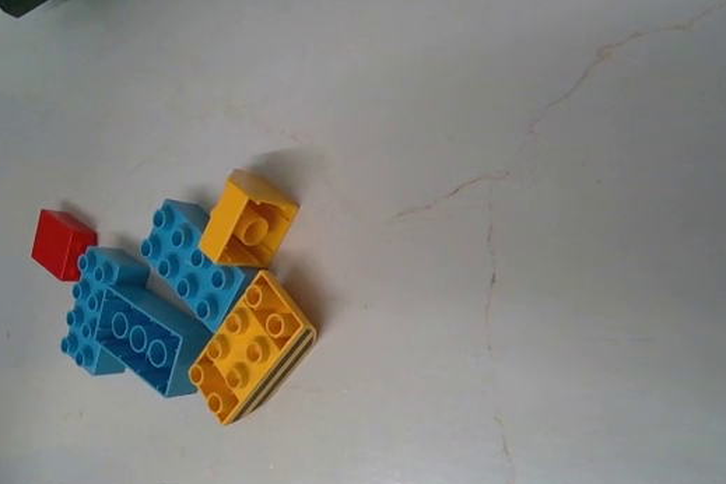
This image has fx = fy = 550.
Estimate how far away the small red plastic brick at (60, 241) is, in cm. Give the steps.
Physical span ≈ 3.5 cm
Edges: (46, 269), (73, 217)
Apparent span = √((73 − 46)² + (269 − 217)²) = 59 px
Distance = focal length × physical span / apparent span = 550 × 3.5 / 59 = 32.6 cm
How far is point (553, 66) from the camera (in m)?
0.173
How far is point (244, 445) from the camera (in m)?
0.255
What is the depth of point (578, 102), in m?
0.169
